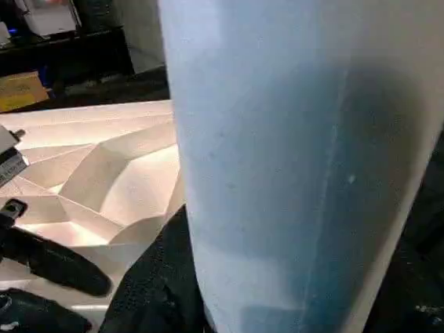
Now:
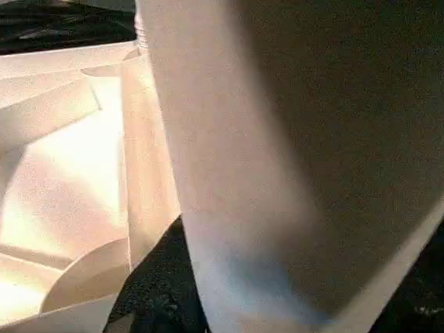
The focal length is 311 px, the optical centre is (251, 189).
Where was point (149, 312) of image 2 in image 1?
on the gripper
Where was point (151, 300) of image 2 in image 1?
on the gripper
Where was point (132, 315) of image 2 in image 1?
on the gripper
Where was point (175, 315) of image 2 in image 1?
on the gripper
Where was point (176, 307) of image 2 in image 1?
on the gripper
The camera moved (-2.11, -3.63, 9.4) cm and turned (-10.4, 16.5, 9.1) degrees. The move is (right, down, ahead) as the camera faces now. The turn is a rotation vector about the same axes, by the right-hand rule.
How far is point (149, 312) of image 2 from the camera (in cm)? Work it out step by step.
In image 1: it moves with the camera, so can't triangulate
Depth by eye ≈ 6.2 cm
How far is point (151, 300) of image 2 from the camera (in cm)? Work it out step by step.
In image 1: it moves with the camera, so can't triangulate
Depth by eye ≈ 6.4 cm
